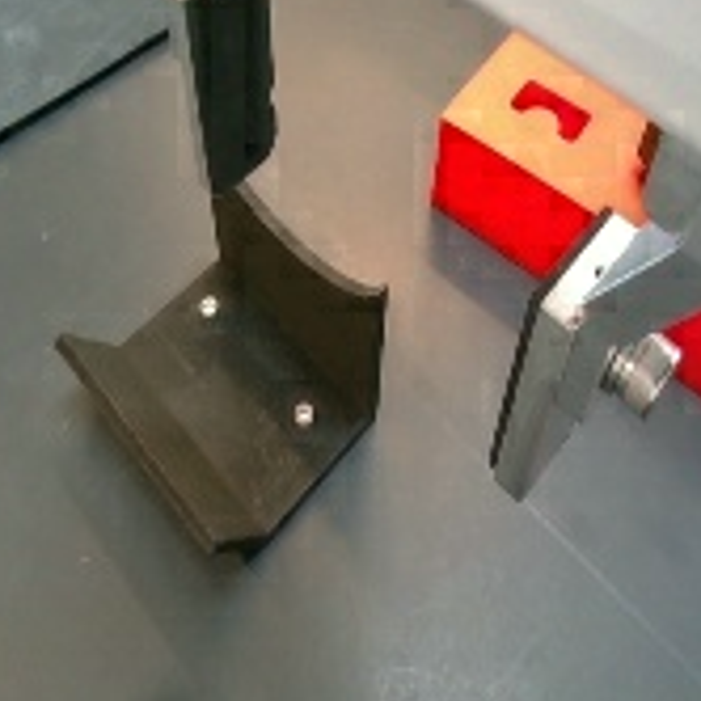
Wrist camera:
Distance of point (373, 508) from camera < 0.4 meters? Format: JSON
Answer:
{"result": true}
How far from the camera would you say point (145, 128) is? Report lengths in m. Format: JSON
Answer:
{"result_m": 0.455}
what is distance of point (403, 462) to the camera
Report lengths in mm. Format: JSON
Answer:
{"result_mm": 334}
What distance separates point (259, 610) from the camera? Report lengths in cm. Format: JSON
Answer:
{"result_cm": 29.5}
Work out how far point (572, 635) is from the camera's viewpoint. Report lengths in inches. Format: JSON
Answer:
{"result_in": 11.5}
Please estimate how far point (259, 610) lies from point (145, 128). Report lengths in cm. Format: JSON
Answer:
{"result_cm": 27.6}
